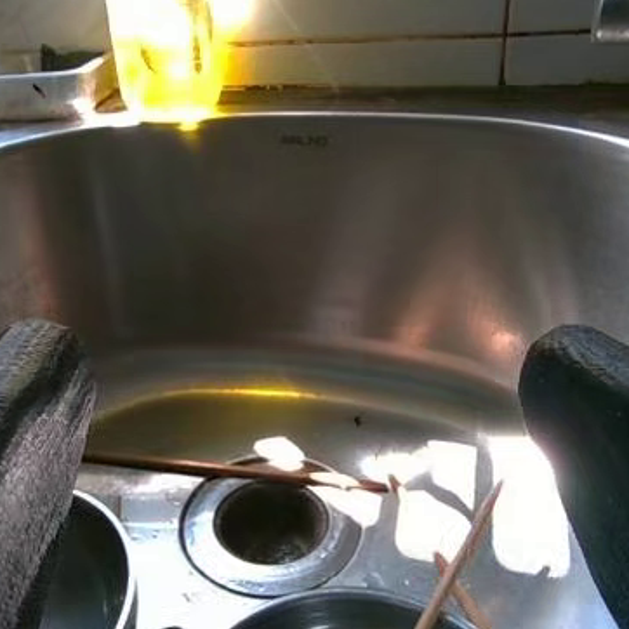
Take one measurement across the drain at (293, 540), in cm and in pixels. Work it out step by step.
Physical size ≈ 10.7 cm
Edge pixels: (180, 533), (357, 544)
Size in the image = √((357 − 180)² + (544 − 533)²) = 177 px
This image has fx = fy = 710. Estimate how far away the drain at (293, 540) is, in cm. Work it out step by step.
Distance from the camera = focal length × physical size ÷ size in the image = 710 × 10.7 ÷ 177 = 42.9 cm
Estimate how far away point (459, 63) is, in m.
0.471
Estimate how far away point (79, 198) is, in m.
0.487
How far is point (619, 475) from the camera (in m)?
0.079
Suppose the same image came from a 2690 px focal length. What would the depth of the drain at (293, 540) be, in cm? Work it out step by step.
Distance from the camera = focal length × physical size ÷ size in the image = 2690 × 10.7 ÷ 177 = 162.6 cm
